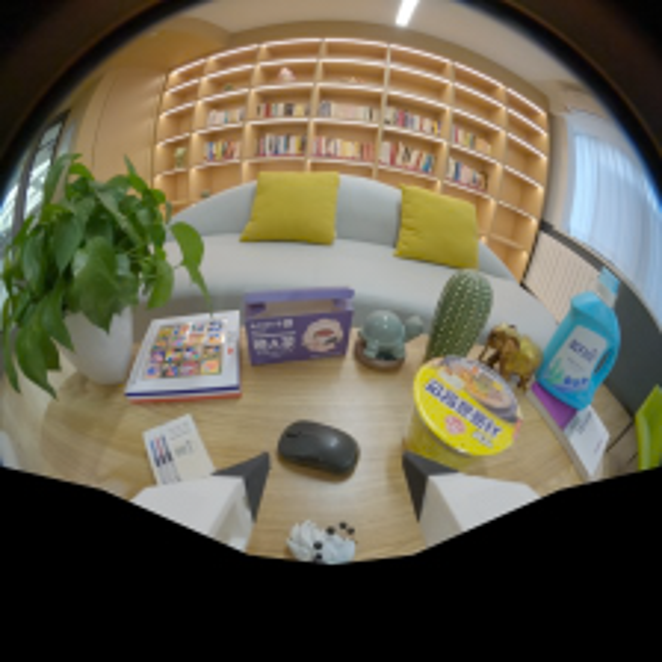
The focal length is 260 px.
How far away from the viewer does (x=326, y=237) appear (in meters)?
1.04

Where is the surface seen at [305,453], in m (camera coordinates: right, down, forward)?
(-0.027, 0.131, 0.258)

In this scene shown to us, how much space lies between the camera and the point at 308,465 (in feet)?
0.87

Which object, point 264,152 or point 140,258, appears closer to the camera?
point 140,258

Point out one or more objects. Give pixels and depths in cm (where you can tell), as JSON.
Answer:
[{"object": "yellow-lidded tub", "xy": [465, 406], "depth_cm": 23.9}, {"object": "purple box", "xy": [297, 326], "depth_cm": 37.4}, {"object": "wooden table", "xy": [104, 430]}, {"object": "figurine", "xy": [385, 338], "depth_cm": 38.6}, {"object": "blue bottle", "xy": [583, 350]}, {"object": "card", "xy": [175, 447], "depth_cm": 23.7}]

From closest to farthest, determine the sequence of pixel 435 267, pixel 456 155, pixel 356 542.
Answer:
1. pixel 356 542
2. pixel 435 267
3. pixel 456 155

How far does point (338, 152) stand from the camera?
5.919 feet

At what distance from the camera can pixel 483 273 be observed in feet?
3.63

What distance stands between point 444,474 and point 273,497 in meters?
0.22

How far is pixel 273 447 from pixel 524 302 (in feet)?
3.65

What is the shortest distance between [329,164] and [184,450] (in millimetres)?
2352

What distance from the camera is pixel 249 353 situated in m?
0.38

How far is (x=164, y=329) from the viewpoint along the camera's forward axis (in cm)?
40.5

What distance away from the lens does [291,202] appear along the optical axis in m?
1.00

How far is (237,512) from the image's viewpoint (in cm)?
8.0

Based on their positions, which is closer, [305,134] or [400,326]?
[400,326]

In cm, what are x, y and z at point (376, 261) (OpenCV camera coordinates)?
(17.4, -27.2, 95.0)

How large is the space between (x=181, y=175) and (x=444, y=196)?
250.8 cm
